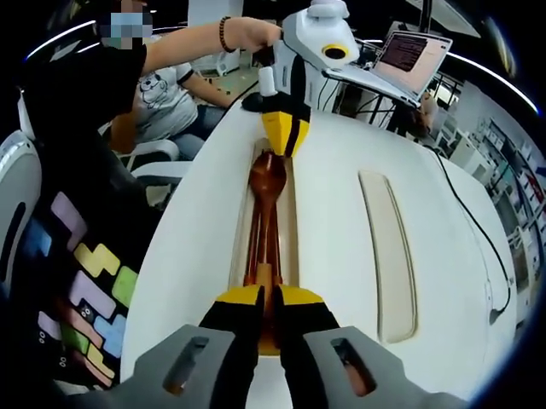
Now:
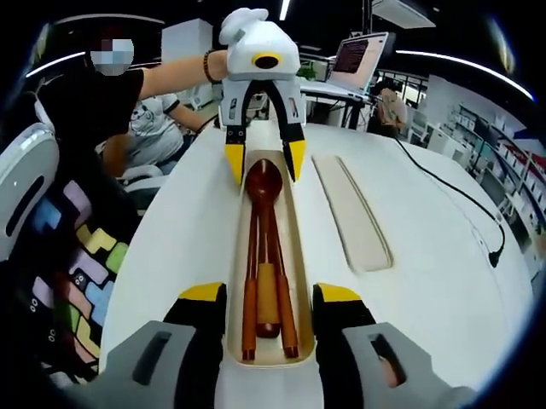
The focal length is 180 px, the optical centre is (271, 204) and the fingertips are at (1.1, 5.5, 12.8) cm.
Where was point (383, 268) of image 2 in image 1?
[405, 338]
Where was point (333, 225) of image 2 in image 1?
[372, 271]
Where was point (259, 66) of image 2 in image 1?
[328, 56]
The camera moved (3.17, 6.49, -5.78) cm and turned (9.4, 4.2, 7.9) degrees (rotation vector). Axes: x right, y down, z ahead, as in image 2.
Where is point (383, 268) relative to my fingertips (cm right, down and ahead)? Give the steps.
In image 1: (405, 338)
Lens distortion: too large to triangulate
Estimated depth: about 15.0 cm
Right of the camera: about 11.5 cm
Down from the camera: about 6.6 cm
Offset = (right, down, depth) - fingertips = (11.5, 6.6, 15.0) - (1.1, 5.5, 12.8) = (10.4, 1.1, 2.2) cm
Would the fingertips close on that exact spot? no
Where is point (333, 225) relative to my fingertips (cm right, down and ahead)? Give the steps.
In image 1: (372, 271)
Lens distortion: too large to triangulate
Estimated depth: about 19.5 cm
Right of the camera: about 7.1 cm
Down from the camera: about 2.4 cm
Offset = (right, down, depth) - fingertips = (7.1, 2.4, 19.5) - (1.1, 5.5, 12.8) = (6.0, -3.1, 6.7) cm
Would the fingertips close on that exact spot? no
